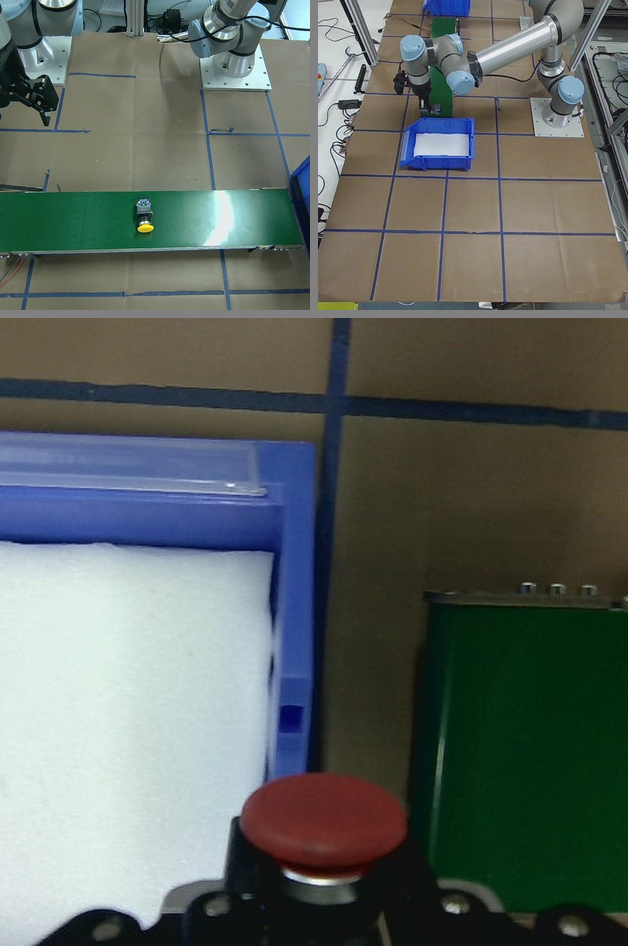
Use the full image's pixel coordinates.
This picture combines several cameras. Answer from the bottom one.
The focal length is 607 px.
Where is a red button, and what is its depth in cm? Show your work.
Pixel: (325, 822)
Opposite edges: (240, 824), (406, 824)
Size in pixels = 406 - 240 = 166 px
Physical size ≈ 3.7 cm
Distance from the camera = focal length * physical size / size in pixels = 607 * 3.7 / 166 = 13.5 cm
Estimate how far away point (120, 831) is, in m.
0.33
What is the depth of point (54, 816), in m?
0.32
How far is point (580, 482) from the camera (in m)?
0.34
